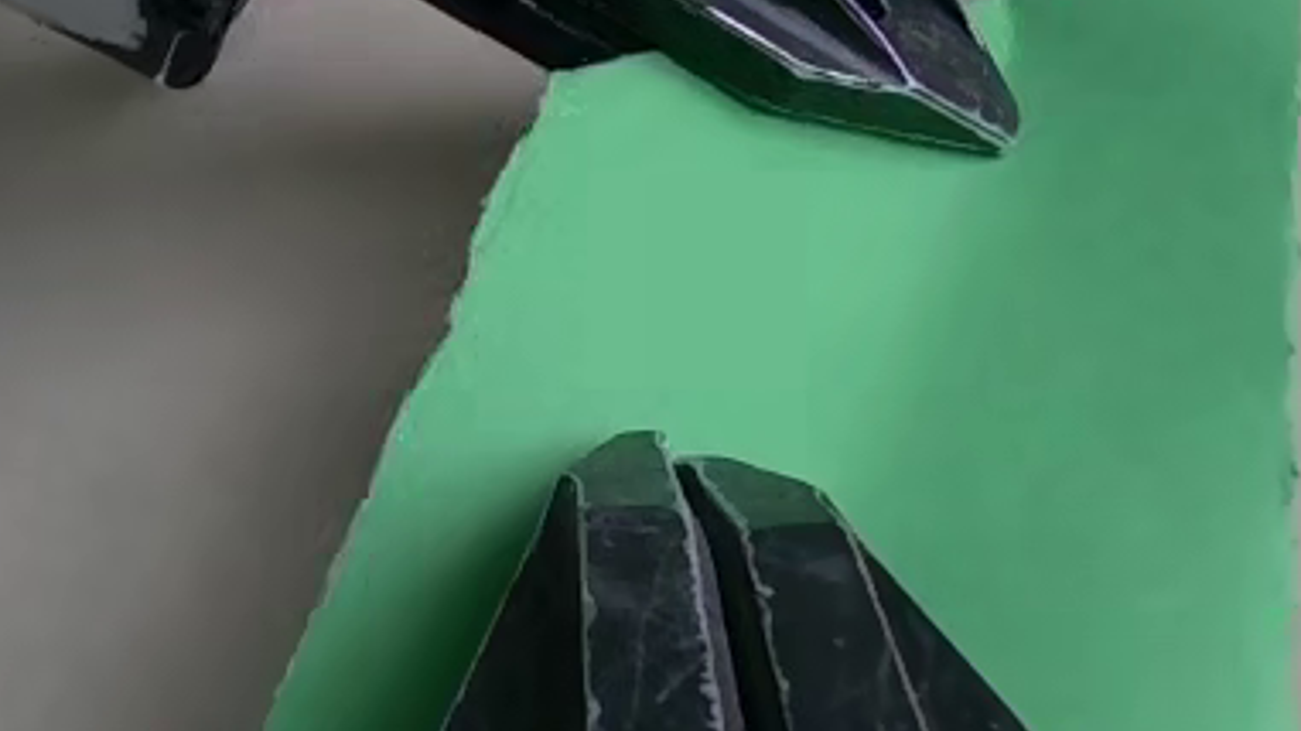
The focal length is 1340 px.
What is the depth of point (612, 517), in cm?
7.8
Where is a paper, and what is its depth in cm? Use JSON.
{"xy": [1022, 360], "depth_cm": 12.0}
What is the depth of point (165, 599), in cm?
12.7
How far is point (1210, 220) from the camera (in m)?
0.123
